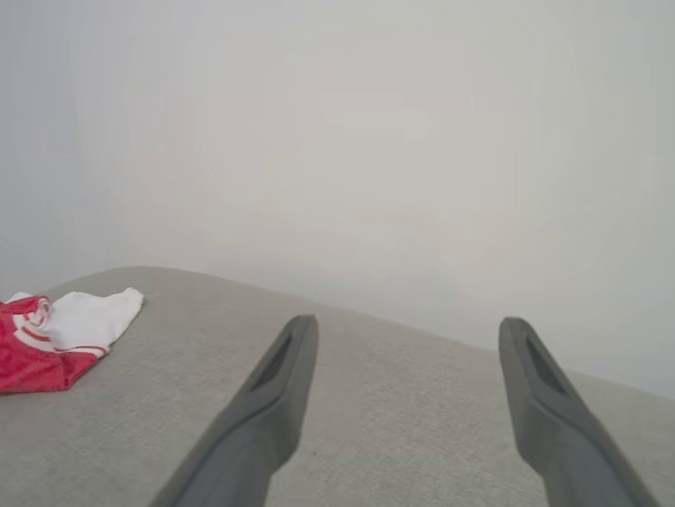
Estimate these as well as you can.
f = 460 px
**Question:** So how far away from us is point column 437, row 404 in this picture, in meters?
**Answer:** around 0.336 meters

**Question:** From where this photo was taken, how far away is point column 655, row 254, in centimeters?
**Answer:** around 40.5 centimeters

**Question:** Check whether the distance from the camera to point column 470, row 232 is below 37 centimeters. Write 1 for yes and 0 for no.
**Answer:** 0

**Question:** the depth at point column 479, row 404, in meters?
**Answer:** around 0.330 meters

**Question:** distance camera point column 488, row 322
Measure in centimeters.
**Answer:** around 52.6 centimeters

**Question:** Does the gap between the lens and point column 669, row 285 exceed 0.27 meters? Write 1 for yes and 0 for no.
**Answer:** 1

